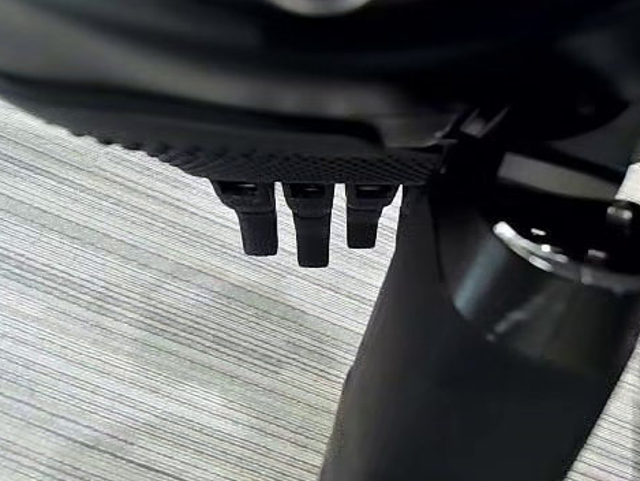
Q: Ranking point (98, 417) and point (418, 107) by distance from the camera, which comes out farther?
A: point (98, 417)
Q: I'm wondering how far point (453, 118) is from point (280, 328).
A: about 49.3 centimeters
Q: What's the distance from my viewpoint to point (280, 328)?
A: about 53.1 centimeters
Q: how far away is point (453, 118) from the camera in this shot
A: about 6.0 centimeters
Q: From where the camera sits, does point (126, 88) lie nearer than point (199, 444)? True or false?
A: true
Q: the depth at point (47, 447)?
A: about 45.0 centimeters
